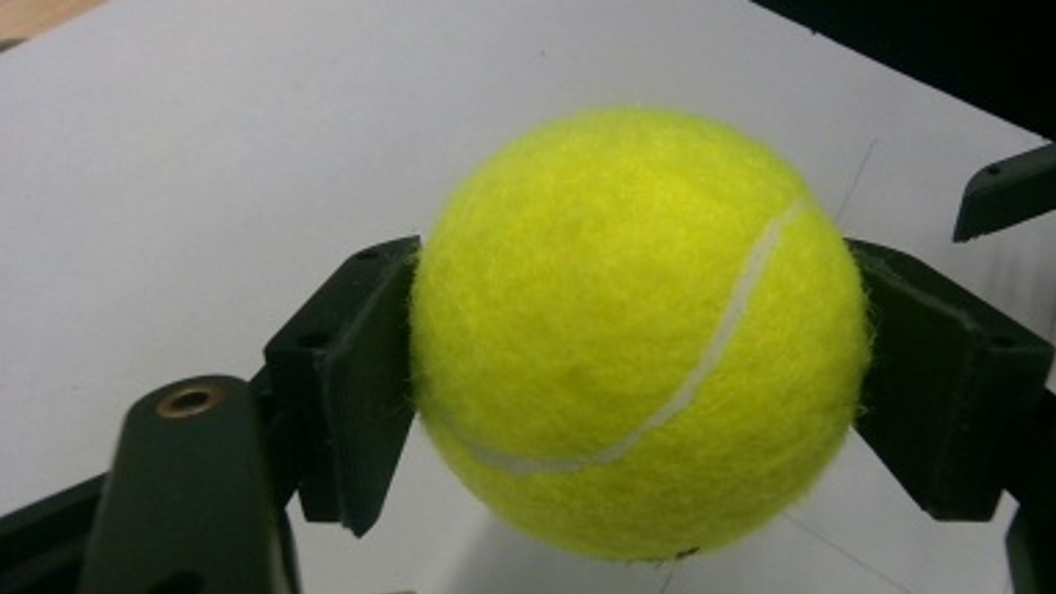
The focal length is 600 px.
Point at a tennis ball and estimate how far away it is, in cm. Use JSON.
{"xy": [639, 343], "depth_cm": 7.6}
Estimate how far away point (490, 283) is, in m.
0.082
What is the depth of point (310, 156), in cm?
22.2
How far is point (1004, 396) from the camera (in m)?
0.076
